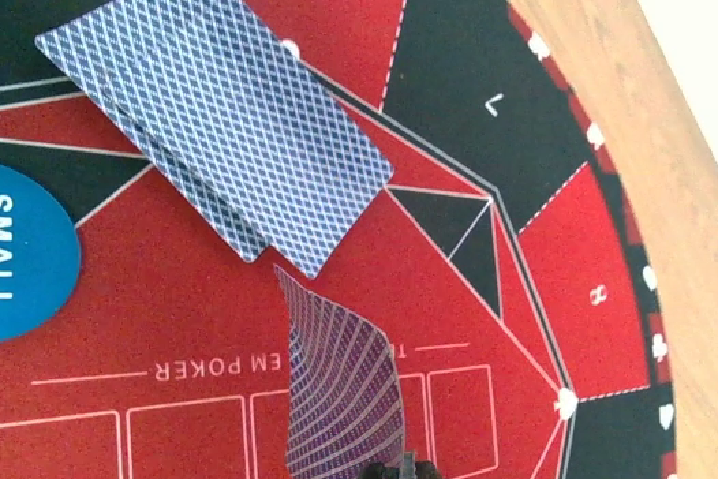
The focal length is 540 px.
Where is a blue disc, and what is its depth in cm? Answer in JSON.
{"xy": [18, 247], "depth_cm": 14.1}
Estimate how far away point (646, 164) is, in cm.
33.4
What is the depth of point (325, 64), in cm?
20.5
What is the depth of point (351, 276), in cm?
20.3
